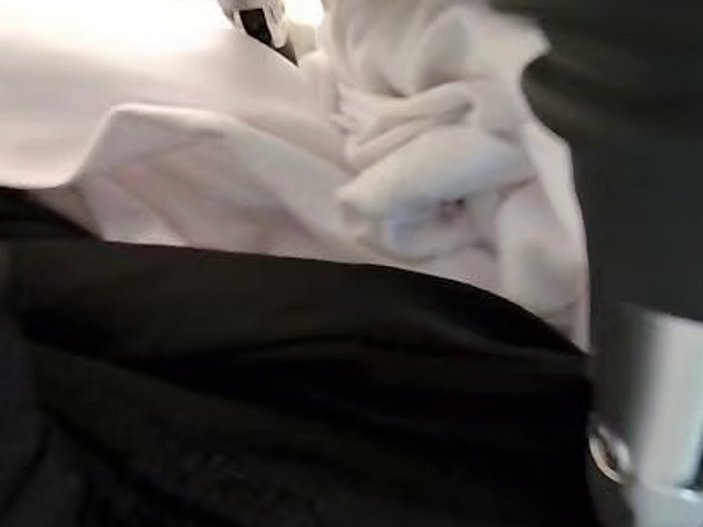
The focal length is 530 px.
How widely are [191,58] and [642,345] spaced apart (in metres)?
0.132

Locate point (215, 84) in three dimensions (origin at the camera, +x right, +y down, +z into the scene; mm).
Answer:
(-37, -49, 147)

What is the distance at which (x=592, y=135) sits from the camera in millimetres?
65

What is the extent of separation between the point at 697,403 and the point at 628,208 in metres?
0.038

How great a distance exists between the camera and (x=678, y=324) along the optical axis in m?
0.072

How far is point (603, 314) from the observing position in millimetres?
80

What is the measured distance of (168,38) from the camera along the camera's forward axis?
15.4cm

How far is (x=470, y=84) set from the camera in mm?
98

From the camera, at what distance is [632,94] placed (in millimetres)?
59

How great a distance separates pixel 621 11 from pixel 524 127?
39 millimetres

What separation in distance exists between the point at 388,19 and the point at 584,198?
64 millimetres

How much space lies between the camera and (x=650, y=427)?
9.0cm

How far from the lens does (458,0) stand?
10.1 cm

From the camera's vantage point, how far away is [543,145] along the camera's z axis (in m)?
0.092

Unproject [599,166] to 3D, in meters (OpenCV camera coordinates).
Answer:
(0.031, -0.012, 0.065)

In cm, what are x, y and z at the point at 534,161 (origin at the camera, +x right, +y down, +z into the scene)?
(3.2, -1.8, 9.4)
